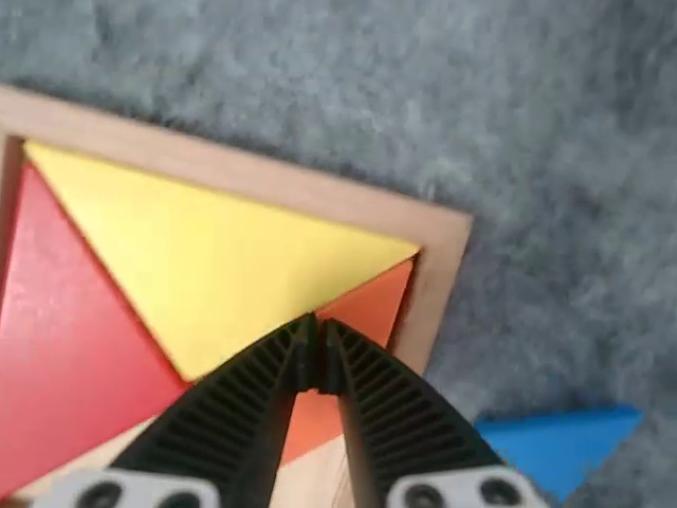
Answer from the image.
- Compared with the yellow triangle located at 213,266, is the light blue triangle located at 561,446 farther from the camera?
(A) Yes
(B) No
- A
